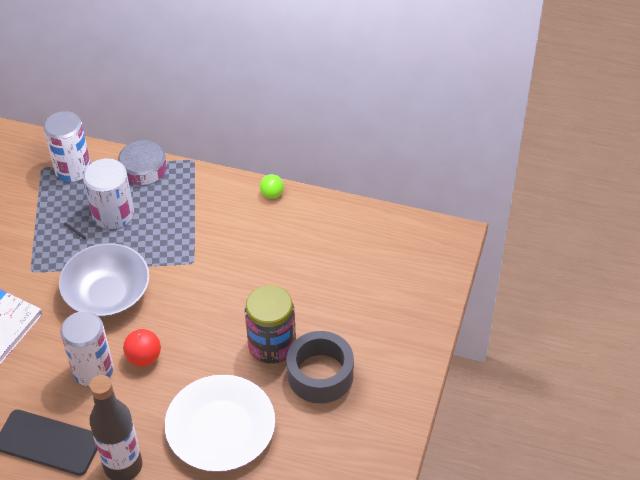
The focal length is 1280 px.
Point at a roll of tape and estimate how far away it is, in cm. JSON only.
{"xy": [315, 348], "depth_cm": 206.2}
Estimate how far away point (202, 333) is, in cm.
210.8
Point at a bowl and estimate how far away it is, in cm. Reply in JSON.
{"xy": [104, 279], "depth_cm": 217.4}
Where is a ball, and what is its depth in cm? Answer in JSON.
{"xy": [271, 186], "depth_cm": 225.4}
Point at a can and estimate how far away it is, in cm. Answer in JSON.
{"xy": [86, 347], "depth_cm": 195.8}
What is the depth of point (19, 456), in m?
1.965
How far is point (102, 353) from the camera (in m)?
1.996
